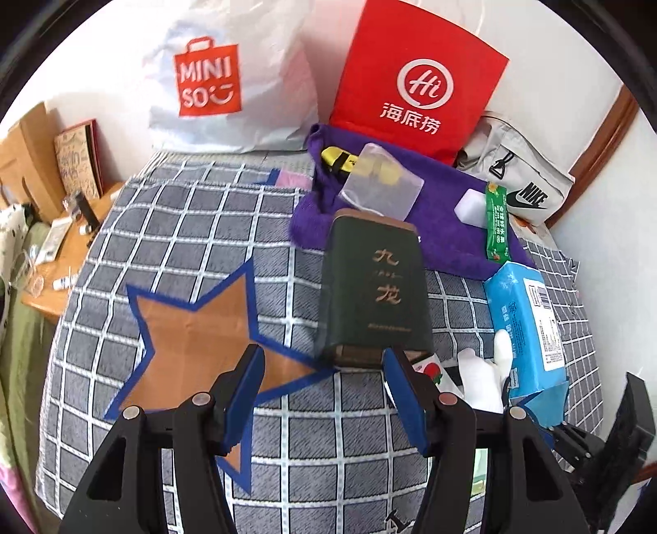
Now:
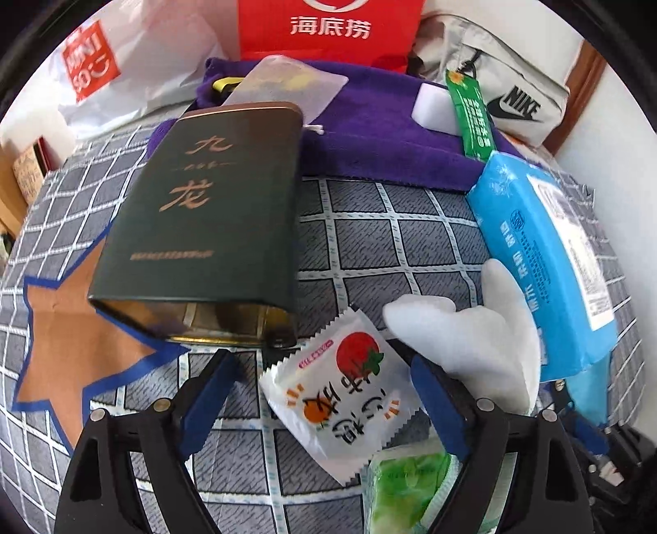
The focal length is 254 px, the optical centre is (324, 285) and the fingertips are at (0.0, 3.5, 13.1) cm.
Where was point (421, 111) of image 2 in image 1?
[463, 211]
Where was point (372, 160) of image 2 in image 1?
[439, 262]
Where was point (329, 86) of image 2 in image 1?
[412, 187]
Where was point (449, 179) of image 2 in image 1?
[476, 273]
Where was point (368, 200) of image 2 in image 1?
[432, 284]
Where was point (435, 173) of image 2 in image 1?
[469, 269]
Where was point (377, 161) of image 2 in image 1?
[441, 262]
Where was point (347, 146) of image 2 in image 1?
[428, 251]
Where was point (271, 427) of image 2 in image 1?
[389, 413]
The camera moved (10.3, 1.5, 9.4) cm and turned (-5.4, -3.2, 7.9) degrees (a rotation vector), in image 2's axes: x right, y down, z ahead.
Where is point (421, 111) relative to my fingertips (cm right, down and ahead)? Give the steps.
Match in image 1: (463, 211)
Lens distortion: too large to triangulate
Depth ≈ 21.1 cm
Right of the camera ≈ 10.5 cm
Down from the camera ≈ -18.8 cm
Offset = (right, down, depth) - fingertips = (10.5, -18.8, 21.1) - (0.0, 3.5, 13.1) = (10.5, -22.3, 8.0) cm
Between the fingers? no
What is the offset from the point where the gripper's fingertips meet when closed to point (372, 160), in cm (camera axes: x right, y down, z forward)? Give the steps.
Match in image 1: (439, 262)
Lens distortion: too large to triangulate
Depth ≈ 15.6 cm
Right of the camera ≈ 3.3 cm
Down from the camera ≈ -8.5 cm
Offset = (right, down, depth) - fingertips = (3.3, -8.5, 15.6) - (0.0, 3.5, 13.1) = (3.3, -12.0, 2.5) cm
Between the fingers? no
